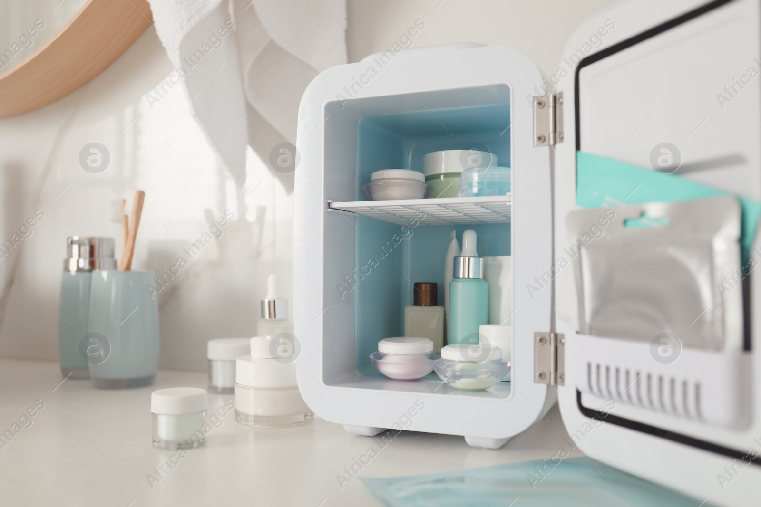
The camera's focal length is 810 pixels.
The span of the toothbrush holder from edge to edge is 7.0 cm.
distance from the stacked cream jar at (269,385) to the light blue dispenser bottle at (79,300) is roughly 30.9 cm
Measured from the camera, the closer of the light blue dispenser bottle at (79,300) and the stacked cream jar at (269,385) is the stacked cream jar.
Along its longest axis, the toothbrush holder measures 11.6 cm.
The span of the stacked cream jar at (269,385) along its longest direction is 7.6 cm.
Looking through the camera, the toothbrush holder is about 80.3 cm away.
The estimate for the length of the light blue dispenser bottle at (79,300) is 14.9 cm.
